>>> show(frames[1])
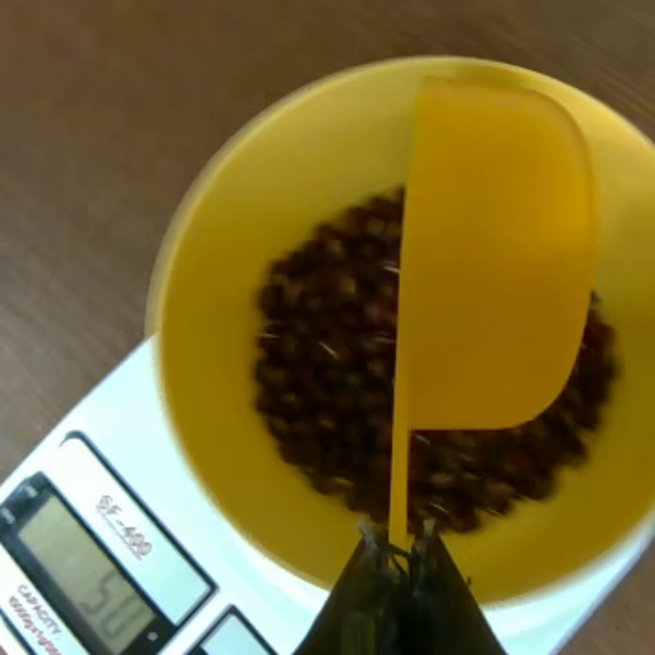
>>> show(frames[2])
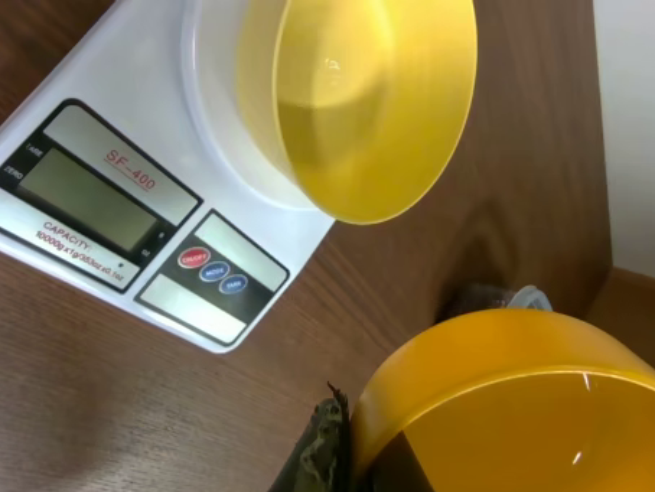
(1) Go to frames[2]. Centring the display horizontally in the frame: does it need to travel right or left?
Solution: Right.
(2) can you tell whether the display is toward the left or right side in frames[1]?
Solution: Left.
